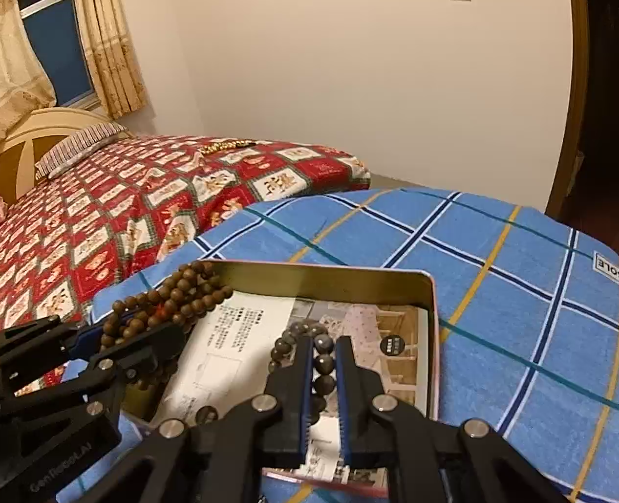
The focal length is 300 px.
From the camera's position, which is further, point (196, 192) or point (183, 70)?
point (183, 70)

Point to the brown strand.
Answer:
(178, 297)

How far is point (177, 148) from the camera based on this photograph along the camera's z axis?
2.586ft

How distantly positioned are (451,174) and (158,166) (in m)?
1.142

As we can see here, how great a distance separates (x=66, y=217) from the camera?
602 mm

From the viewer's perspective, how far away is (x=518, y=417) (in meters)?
0.139

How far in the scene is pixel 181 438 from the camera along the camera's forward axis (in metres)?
0.059

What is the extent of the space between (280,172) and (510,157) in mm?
1004

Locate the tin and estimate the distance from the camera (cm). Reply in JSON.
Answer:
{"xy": [353, 273], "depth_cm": 21.7}

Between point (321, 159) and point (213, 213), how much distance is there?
0.246m

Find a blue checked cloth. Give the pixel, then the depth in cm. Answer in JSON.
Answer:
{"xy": [524, 303], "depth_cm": 20.4}

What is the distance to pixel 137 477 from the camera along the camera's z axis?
1.83 inches

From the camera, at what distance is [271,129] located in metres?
1.745

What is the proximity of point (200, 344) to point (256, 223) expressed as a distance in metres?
0.160

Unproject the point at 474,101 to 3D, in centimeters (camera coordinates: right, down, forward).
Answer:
(63.2, -59.5, 93.3)

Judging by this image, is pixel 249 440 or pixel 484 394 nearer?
pixel 249 440

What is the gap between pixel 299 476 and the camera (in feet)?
0.452

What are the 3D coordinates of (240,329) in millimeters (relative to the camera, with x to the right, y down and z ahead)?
(-58, 65, 239)

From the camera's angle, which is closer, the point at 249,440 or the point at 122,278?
the point at 249,440

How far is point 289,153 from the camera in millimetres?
572
